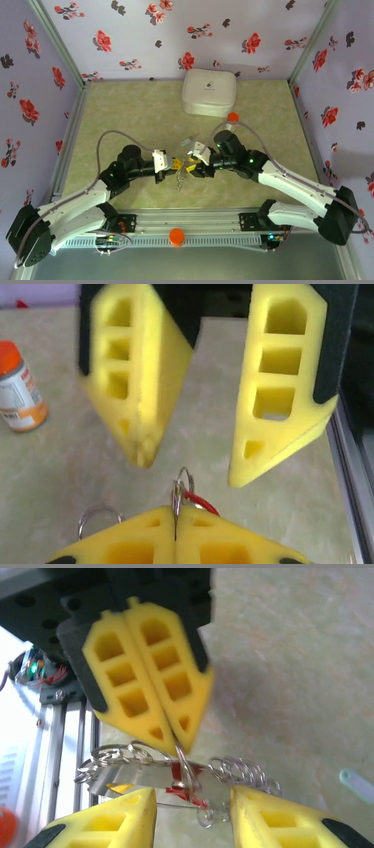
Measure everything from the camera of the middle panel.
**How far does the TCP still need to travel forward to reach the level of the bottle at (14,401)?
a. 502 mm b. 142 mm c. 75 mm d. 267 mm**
d

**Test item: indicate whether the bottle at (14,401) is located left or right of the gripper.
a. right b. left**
b

